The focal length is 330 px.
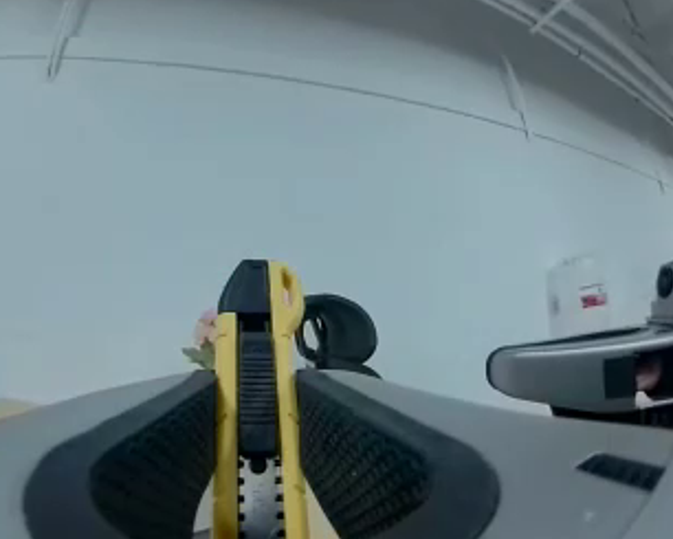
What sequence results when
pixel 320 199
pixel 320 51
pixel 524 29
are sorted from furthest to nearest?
pixel 524 29, pixel 320 51, pixel 320 199

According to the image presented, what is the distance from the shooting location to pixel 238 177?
1.184 metres

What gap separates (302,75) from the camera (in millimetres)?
1371

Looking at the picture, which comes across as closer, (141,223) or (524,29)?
(141,223)

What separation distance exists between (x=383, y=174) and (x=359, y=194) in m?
0.167

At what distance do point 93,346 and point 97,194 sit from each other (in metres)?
0.540

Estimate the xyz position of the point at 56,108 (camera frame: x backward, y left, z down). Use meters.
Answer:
(-0.904, 1.087, -0.612)

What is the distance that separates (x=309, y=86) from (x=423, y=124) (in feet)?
2.022

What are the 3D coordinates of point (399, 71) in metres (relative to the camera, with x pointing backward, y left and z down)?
(-1.615, -0.379, -1.035)

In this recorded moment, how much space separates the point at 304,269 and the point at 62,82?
1.279m

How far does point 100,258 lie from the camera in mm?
945

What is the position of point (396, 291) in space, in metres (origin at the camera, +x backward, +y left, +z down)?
(-1.386, -0.244, 0.090)

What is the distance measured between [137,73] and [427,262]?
149.2 centimetres

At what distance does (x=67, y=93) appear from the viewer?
92.6 centimetres

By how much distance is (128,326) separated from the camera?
0.966m

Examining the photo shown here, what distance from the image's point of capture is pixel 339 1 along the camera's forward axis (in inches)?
61.73

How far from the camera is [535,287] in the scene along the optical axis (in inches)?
68.26

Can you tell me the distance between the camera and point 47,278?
860mm

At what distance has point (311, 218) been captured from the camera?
1281 millimetres

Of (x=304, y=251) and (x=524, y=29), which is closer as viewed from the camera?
(x=304, y=251)

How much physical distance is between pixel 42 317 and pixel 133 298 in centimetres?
32.7

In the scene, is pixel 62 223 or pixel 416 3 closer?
pixel 62 223

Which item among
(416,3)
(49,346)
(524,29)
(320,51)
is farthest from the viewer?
(524,29)
